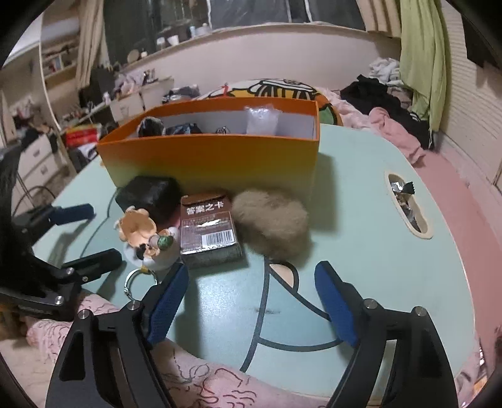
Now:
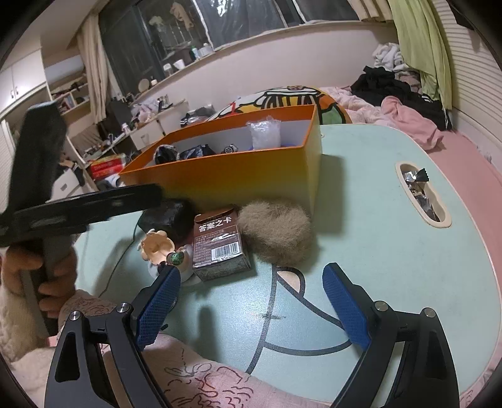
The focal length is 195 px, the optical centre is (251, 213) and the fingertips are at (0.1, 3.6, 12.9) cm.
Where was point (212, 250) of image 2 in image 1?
[202, 237]
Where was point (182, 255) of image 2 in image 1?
[171, 240]
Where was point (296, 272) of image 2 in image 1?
[289, 266]
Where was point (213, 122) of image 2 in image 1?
[205, 102]
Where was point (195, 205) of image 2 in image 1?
[182, 185]
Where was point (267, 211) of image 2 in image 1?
[266, 200]
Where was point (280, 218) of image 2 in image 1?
[279, 209]
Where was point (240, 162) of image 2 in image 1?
[234, 146]
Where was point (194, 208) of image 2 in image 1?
[180, 188]
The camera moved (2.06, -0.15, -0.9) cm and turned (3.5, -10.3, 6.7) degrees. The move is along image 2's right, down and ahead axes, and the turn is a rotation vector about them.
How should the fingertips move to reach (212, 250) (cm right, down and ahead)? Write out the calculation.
Match in image 1: (202, 237)
Lens distortion: small
Without the rotation = (202, 237) rotated by (-3.5, 10.3, -6.7) degrees = (241, 252)
Shift in x = 241 - 212 = 29 px
Pixels from centre = 241 - 251 = -10 px
Depth = (focal length × move right - pixels from centre × move ahead) / shift = (195 × 2.06 - (-10) × (-0.9)) / 29 = (401.7 - 9) / 29 = 392.7 / 29 = 13.5 cm
Right of the camera = (x - centre x) × depth / focal length = (212 - 251) × 13.5 / 195 = -2.7 cm
Down from the camera = (y - centre y) × depth / focal length = (250 - 213) × 13.5 / 195 = 2.6 cm
Offset = (right, down, depth) - fingertips = (-2.7, 2.6, 13.5) - (0.1, 3.6, 12.9) = (-2.8, -1.0, 0.6) cm
Between the fingers? maybe
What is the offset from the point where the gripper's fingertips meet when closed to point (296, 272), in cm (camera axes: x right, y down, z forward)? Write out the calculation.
Match in image 1: (289, 266)
Lens distortion: small
Without the rotation = (289, 266) rotated by (-3.5, 10.3, -6.7) degrees = (335, 275)
Shift in x = 335 - 296 = 39 px
Pixels from centre = 335 - 251 = 84 px
Depth = (focal length × move right - pixels from centre × move ahead) / shift = (195 × 2.06 - 84 × (-0.9)) / 39 = (401.7 - (-75.6)) / 39 = 477.3 / 39 = 12.2 cm
Right of the camera ≈ 3.0 cm
Down from the camera ≈ 3.9 cm
Offset = (right, down, depth) - fingertips = (3.0, 3.9, 12.2) - (0.1, 3.6, 12.9) = (2.9, 0.3, -0.7) cm
Between the fingers? maybe
